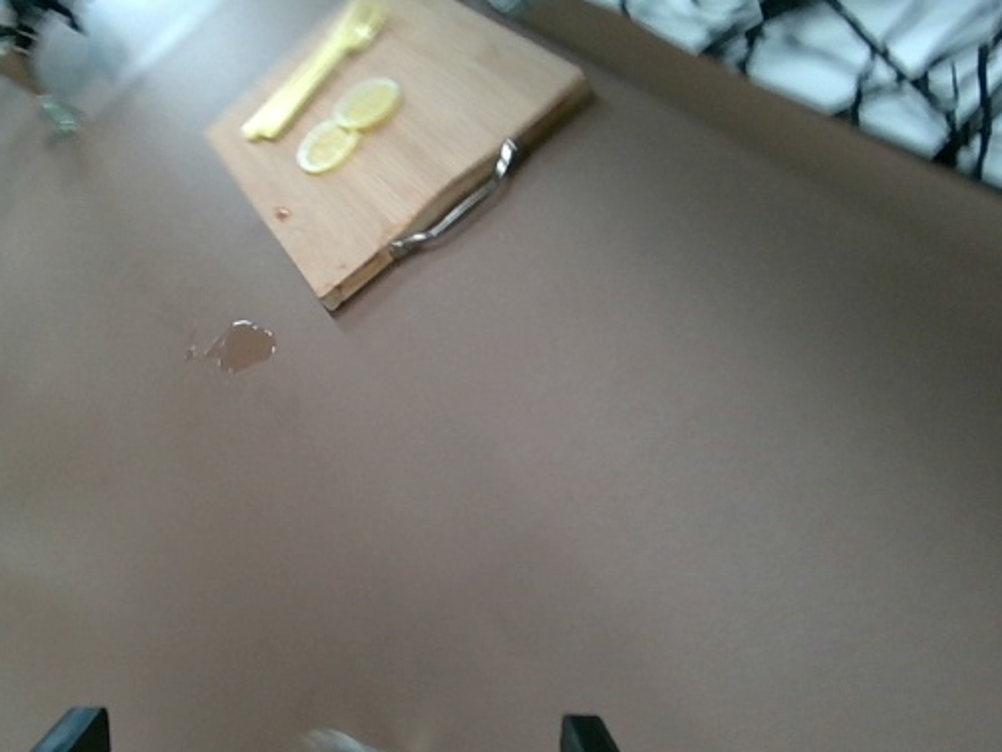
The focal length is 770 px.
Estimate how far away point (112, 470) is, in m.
0.610
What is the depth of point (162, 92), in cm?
90.8
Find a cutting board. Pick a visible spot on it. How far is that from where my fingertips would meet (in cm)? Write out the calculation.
Where the fingertips would meet: at (341, 729), depth: about 16.4 cm
Cutting board: at (482, 86), depth: about 57.0 cm
Forward = object depth - fingertip depth = 57.0 - 16.4 = 40.6 cm
Right of the fingertips: about 7.7 cm
Down from the fingertips: about -33.0 cm
Straight-line distance = sqrt(forward^2 + right^2 + down^2) = sqrt(40.6^2 + 7.7^2 + (-33.0)^2) = 52.9 cm
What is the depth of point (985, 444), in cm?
31.6
